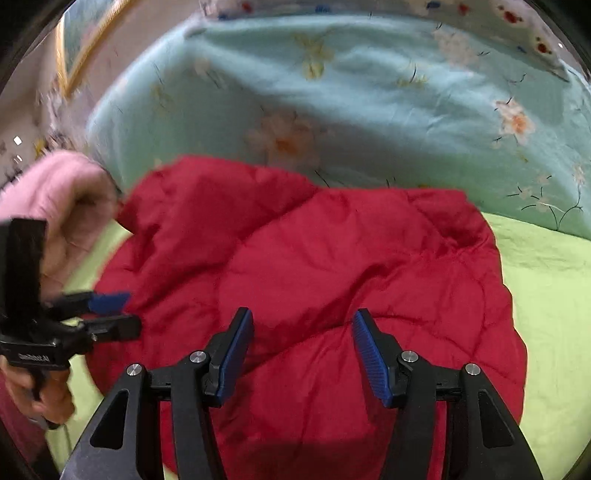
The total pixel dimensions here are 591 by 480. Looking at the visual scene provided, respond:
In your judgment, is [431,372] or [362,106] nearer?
[431,372]

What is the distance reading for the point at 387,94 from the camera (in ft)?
0.674

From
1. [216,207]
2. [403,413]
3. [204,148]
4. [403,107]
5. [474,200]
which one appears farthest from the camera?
[204,148]

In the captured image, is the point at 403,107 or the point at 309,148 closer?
the point at 403,107

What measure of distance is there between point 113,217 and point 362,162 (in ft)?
2.264

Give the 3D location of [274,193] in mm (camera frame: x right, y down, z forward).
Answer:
(-16, -36, 176)

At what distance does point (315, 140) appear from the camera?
0.894ft

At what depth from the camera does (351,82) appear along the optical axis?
21.1 centimetres

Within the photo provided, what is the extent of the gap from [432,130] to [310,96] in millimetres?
147

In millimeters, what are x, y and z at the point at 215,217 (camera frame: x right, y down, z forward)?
(-59, -17, 161)

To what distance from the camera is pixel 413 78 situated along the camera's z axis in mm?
187

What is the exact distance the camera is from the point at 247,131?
0.963ft

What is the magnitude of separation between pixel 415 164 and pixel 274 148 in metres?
0.190

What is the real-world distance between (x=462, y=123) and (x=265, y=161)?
0.904ft

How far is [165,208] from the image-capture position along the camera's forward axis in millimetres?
175

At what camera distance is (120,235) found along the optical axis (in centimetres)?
45.3

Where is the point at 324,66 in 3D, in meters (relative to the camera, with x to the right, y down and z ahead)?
(0.032, -0.204, 0.210)

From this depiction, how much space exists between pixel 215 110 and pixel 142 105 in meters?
0.180

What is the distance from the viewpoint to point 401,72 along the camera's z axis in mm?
188

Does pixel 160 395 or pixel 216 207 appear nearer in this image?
pixel 160 395

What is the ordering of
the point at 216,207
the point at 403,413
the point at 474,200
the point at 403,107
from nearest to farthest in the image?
the point at 403,413 → the point at 216,207 → the point at 403,107 → the point at 474,200

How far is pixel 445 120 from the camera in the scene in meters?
0.196
